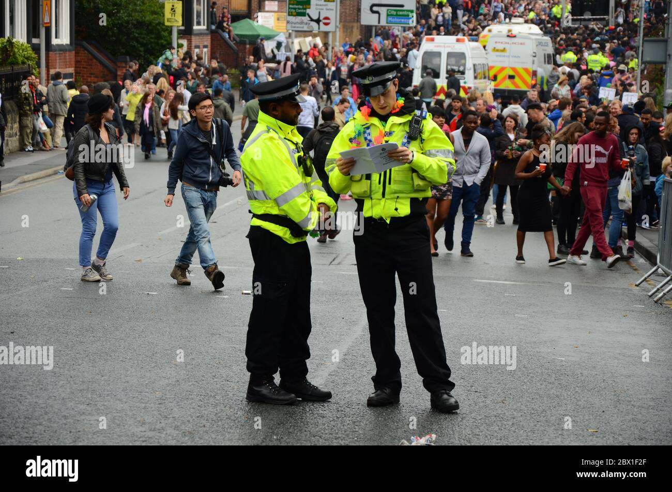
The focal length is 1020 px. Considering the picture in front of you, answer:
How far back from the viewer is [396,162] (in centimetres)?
586

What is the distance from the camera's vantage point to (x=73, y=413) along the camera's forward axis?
5.88 m

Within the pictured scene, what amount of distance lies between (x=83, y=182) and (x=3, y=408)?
4.39 metres

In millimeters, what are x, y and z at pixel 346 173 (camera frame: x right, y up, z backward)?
(62, 422, -5941)

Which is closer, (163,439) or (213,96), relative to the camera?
(163,439)

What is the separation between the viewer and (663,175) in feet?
43.6

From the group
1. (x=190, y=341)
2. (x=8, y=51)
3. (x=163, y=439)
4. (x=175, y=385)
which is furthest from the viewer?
(x=8, y=51)

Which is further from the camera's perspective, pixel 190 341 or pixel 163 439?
pixel 190 341

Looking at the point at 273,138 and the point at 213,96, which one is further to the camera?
the point at 213,96

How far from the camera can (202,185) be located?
33.0ft

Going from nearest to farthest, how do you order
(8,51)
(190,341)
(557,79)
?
(190,341) → (8,51) → (557,79)

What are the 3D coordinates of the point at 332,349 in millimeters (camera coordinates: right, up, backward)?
(-25, -782, -7719)

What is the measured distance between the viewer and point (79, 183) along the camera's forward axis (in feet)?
32.8

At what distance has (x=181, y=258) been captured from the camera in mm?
10328

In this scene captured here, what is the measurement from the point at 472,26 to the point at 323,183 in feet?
156

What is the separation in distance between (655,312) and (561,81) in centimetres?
1581

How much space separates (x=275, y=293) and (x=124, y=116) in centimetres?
2079

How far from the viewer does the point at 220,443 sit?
542 cm

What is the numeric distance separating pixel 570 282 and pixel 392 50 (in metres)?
41.1

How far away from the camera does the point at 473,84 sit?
3206cm

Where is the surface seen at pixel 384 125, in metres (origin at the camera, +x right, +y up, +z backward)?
(0.29, 0.72, -6.12)

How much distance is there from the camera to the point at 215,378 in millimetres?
6770

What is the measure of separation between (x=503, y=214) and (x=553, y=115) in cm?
280
